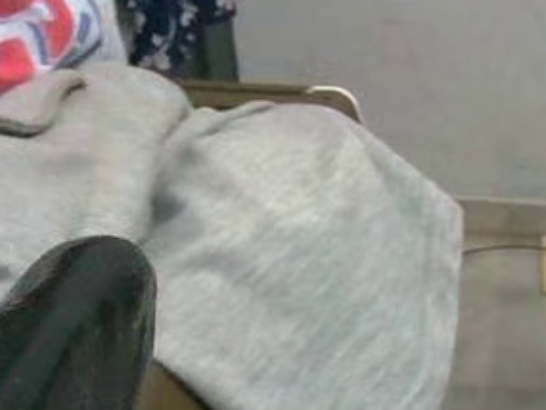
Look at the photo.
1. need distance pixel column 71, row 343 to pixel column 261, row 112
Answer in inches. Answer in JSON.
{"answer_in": 12.0}
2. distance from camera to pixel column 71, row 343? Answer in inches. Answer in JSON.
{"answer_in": 3.0}
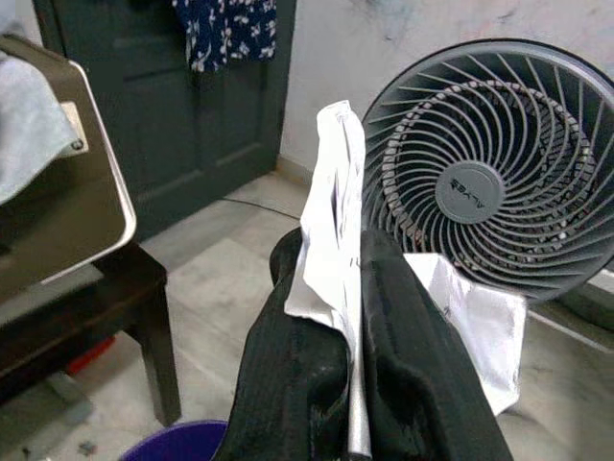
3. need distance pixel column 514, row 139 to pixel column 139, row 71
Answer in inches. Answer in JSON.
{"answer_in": 34.7}
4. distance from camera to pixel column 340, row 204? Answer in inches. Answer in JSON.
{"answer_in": 3.1}
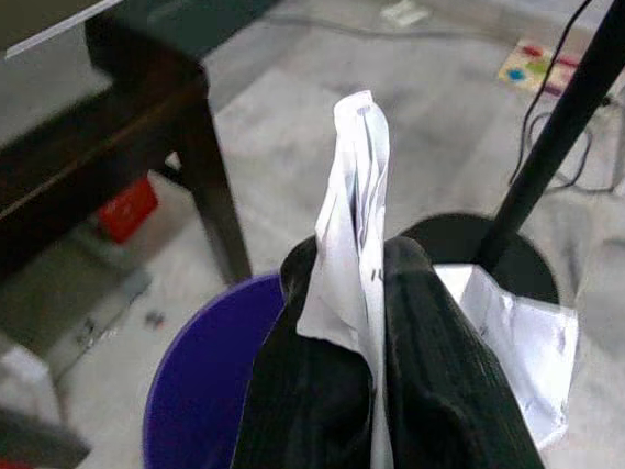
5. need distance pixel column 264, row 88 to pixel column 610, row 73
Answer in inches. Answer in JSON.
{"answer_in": 30.5}
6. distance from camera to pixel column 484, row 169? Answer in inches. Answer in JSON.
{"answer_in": 36.0}
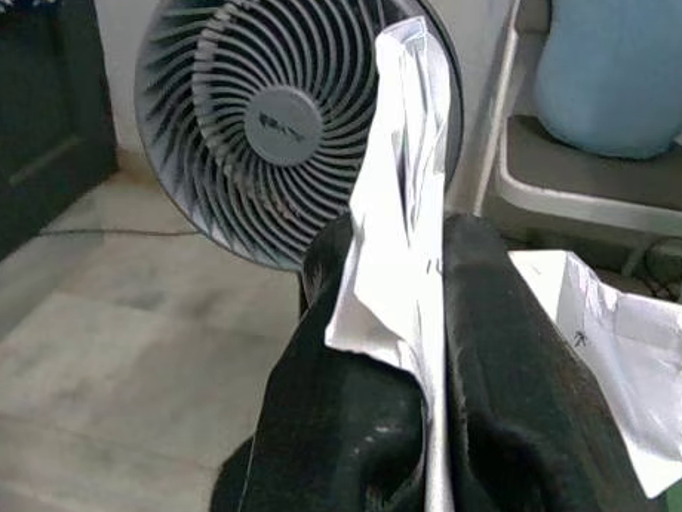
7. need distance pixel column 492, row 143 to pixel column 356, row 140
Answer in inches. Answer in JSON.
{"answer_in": 31.3}
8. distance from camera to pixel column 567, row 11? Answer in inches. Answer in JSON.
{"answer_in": 38.6}
